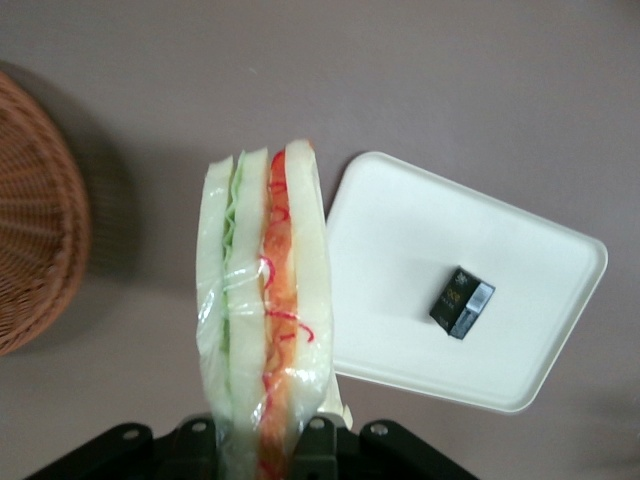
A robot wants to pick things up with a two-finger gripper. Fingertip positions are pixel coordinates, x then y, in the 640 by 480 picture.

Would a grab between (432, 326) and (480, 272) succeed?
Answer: Yes

